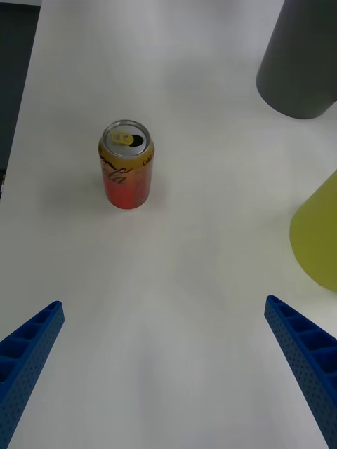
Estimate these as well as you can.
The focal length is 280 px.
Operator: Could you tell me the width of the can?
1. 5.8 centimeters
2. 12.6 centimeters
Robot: 1. 5.8 centimeters
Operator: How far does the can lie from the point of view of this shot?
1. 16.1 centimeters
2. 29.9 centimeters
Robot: 2. 29.9 centimeters
